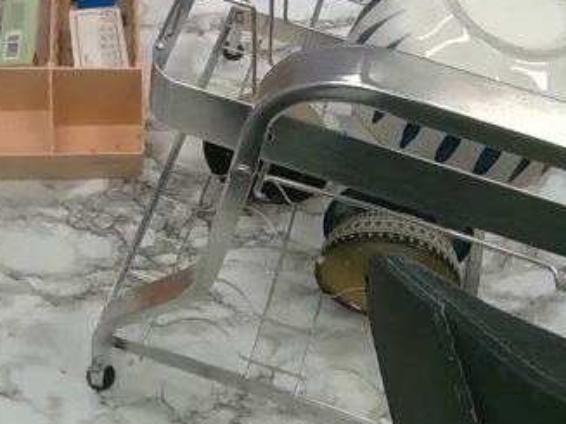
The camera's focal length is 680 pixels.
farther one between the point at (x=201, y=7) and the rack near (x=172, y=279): The point at (x=201, y=7).
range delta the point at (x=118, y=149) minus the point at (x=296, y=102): 43.4 cm.
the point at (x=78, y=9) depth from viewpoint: 71.4 cm.
